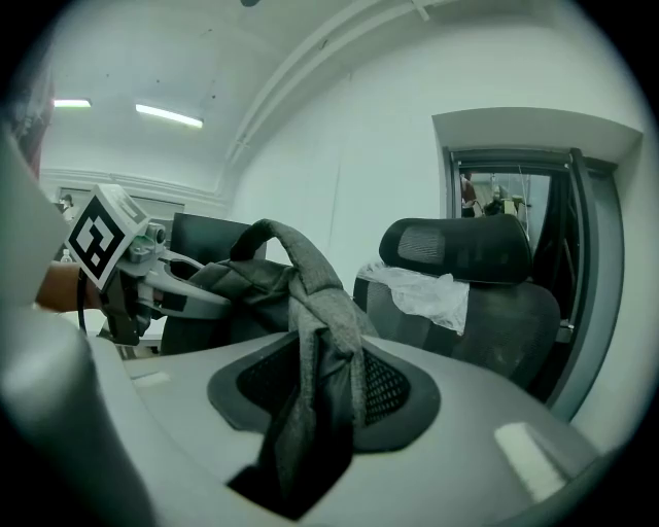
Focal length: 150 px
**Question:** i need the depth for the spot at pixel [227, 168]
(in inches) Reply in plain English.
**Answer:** Relative to the camera, the spot at pixel [227, 168] sits at a depth of 108.4 inches.

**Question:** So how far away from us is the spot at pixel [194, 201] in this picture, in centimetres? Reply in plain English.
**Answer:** The spot at pixel [194, 201] appears at a camera distance of 266.6 centimetres.

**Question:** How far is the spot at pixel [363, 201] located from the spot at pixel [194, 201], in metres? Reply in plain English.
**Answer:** distance from the spot at pixel [363, 201] to the spot at pixel [194, 201] is roughly 3.767 metres

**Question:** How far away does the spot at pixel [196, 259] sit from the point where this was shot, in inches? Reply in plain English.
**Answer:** The distance from the camera to the spot at pixel [196, 259] is 29.5 inches.

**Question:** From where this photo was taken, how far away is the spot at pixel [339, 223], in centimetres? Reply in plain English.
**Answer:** The camera sees the spot at pixel [339, 223] at a depth of 83.3 centimetres.

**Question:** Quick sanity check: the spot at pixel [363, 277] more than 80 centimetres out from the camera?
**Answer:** No

